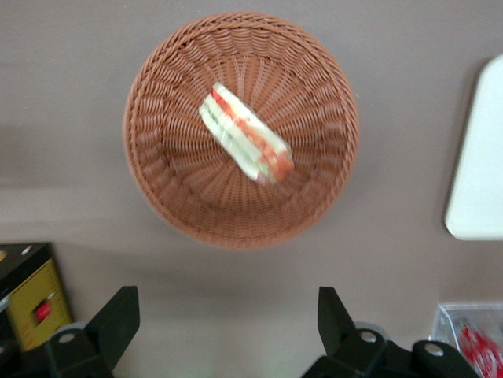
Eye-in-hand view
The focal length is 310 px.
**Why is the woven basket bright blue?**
It isn't blue; it's brown.

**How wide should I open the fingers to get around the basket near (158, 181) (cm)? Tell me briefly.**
The breadth of the basket near (158, 181) is about 28.8 centimetres.

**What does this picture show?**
From above, a robot gripper's black fingers are near a round brown wicker basket holding a sandwich-like item, with a white object, a yellow and black object and a clear container around it on a grey surface.

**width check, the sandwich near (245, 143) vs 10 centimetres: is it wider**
no

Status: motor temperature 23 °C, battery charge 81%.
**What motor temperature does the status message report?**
The reported motor temperature is 23 °C.

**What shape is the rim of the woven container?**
The rim of the woven container is round.

